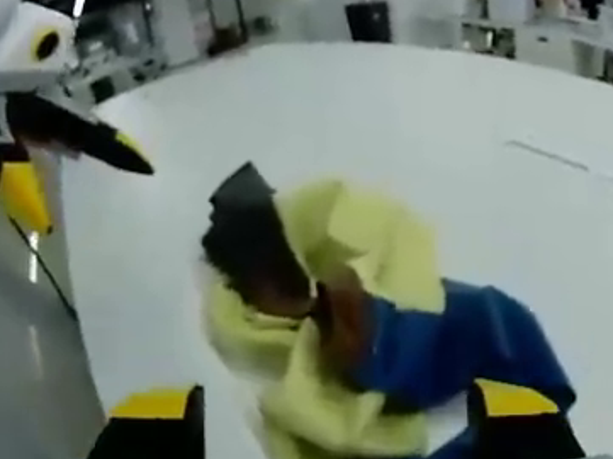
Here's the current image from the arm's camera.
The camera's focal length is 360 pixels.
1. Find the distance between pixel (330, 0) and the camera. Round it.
Around 284 centimetres.
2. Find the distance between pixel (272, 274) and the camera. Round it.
Around 25 centimetres.
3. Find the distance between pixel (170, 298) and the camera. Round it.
Around 32 centimetres.
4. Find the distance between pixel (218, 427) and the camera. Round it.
Around 21 centimetres.
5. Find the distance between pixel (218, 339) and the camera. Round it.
Around 27 centimetres.
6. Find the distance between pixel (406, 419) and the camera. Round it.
Around 18 centimetres.
